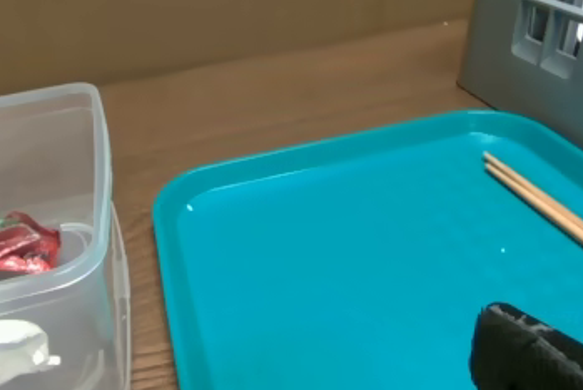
The side offset from the fingertips to the small red crinkled wrapper at column 19, row 245 works out to 0.119 m left.
The small red crinkled wrapper at column 19, row 245 lies at roughly 0.329 m from the camera.
